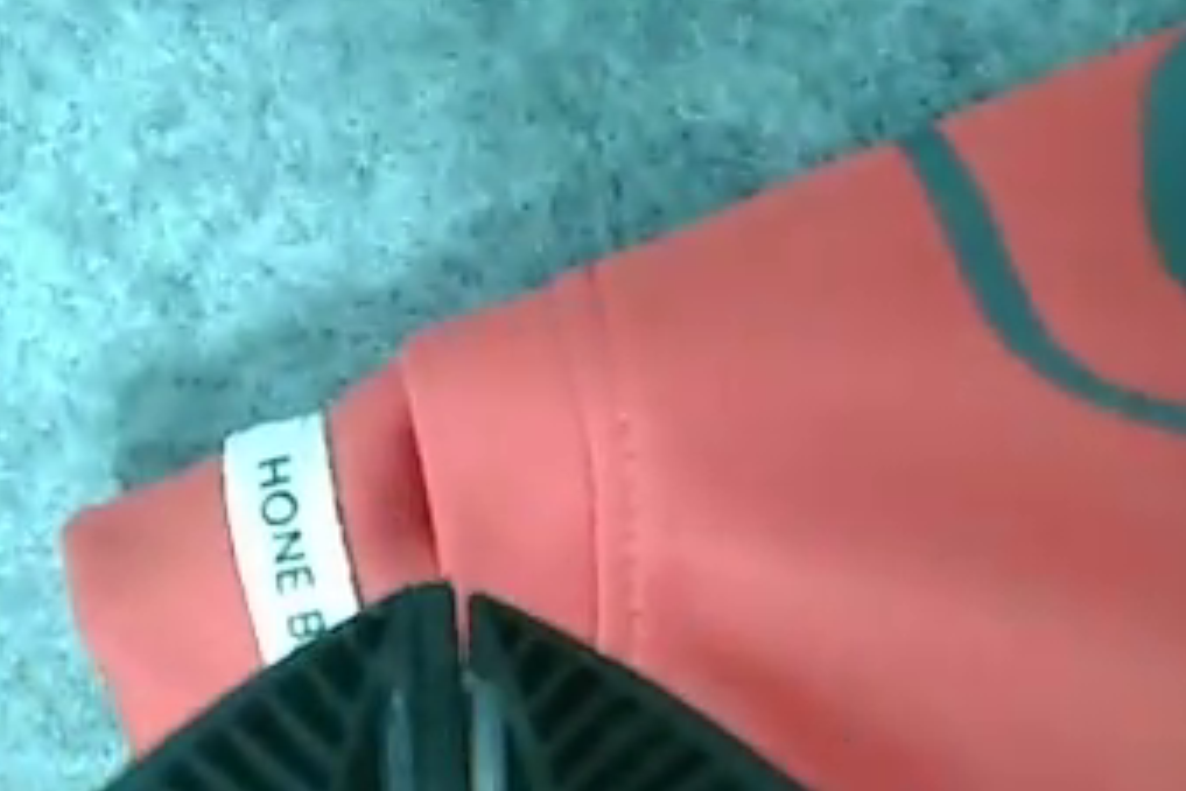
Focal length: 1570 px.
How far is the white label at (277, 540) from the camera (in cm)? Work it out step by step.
Physical size ~ 1.0 cm
Opposite edges: (235, 549), (342, 528)
Apparent size = sqrt((342 - 235)**2 + (549 - 528)**2) = 109 px
Distance = focal length * physical size / apparent size = 1570 * 1.0 / 109 = 14.4 cm
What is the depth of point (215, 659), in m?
0.154
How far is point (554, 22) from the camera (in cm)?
15.6
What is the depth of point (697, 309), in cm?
15.1
